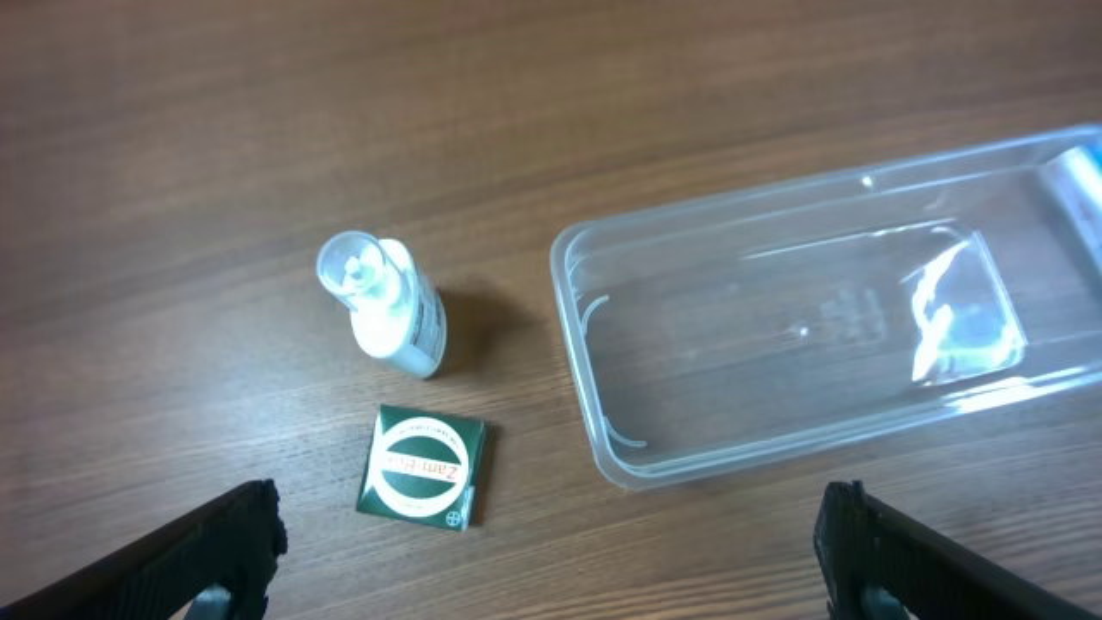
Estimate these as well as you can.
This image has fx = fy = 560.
1. Estimate the green Zam-Buk box's real width, not how big it looks in the image. In centimetres, please.
~6.2 centimetres
2. Determine the distance from the white bottle near (369,274) to the green Zam-Buk box near (426,445). In centimetres, please.
~12.8 centimetres
